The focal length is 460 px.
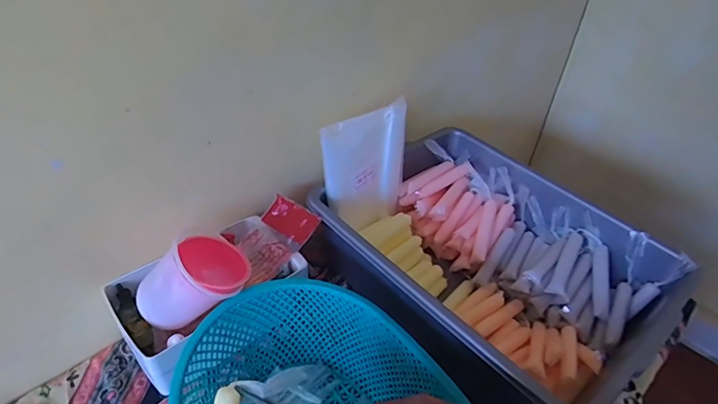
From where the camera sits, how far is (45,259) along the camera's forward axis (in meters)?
0.446

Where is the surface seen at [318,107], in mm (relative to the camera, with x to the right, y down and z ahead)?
(-52, -122, 592)

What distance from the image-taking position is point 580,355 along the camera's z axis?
511mm

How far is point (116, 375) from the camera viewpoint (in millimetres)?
502

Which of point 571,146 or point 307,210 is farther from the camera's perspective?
point 571,146

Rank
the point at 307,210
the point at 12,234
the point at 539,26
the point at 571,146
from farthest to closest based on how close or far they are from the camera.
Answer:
the point at 571,146 → the point at 539,26 → the point at 307,210 → the point at 12,234

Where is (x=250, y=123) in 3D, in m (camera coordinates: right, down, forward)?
(-0.129, -0.092, 0.540)

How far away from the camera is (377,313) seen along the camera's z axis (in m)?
0.490

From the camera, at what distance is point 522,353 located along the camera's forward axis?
1.712 ft

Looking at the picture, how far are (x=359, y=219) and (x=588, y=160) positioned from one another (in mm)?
801

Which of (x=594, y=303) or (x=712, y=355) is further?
(x=712, y=355)

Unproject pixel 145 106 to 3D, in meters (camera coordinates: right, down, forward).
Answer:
(-0.211, -0.094, 0.450)

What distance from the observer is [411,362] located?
1.525 ft

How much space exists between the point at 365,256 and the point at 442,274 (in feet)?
0.526

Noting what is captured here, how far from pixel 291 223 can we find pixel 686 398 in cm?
88.1

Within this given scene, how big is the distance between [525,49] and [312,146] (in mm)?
685

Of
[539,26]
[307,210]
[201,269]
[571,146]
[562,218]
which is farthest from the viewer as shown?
[571,146]

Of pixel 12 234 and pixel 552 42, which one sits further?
pixel 552 42

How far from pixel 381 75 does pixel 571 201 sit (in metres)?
0.310

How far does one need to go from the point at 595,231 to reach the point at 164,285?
0.526m

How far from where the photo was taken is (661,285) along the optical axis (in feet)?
1.855

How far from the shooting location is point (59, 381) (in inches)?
19.44

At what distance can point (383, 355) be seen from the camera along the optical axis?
0.484 metres
